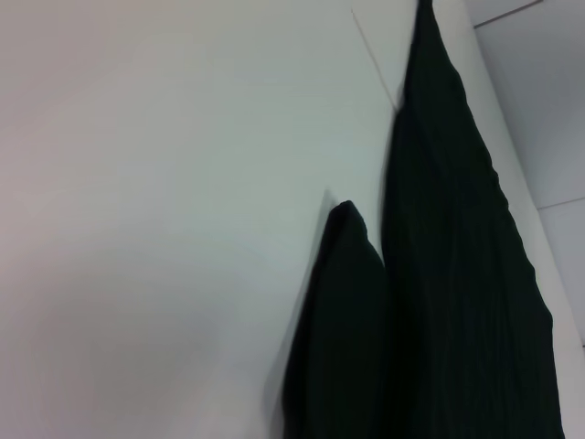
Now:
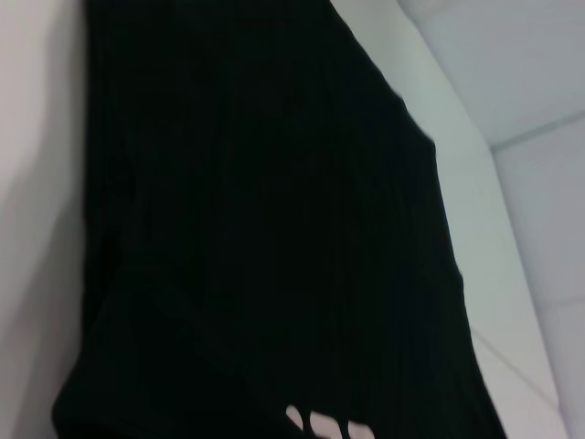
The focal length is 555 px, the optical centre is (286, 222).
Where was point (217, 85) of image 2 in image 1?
[448, 214]
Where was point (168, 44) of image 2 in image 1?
[430, 178]
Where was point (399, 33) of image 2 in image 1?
[531, 220]
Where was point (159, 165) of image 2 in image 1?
[426, 254]
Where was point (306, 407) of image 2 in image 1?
out of view
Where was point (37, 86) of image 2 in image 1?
[382, 181]
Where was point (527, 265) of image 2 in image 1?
out of view
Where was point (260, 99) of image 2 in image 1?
[467, 234]
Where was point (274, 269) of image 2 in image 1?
[471, 363]
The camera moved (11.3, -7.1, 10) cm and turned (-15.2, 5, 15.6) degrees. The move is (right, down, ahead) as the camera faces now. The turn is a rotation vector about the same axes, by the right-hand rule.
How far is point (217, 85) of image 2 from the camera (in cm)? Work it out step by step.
In image 1: (448, 214)
Lens distortion: small
Without the rotation = (448, 214) rotated by (15.2, -5, -15.6) degrees = (375, 27)
Disparity in x = 375 - 217 = 158 px
Pixels from centre = 375 - 286 = 89 px
Depth = (focal length × move right - pixels from centre × move ahead) / disparity = (555 × 11.3 - 89 × 10) / 158 = (6271.5 - 890) / 158 = 5381.5 / 158 = 34.1 cm
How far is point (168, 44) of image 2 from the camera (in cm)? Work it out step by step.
In image 1: (430, 178)
Lens distortion: small
Without the rotation = (430, 178) rotated by (15.2, -5, -15.6) degrees = (349, -7)
Disparity in x = 349 - 168 = 181 px
Pixels from centre = 349 - 286 = 63 px
Depth = (focal length × move right - pixels from centre × move ahead) / disparity = (555 × 11.3 - 63 × 10) / 181 = (6271.5 - 630) / 181 = 5641.5 / 181 = 31.2 cm
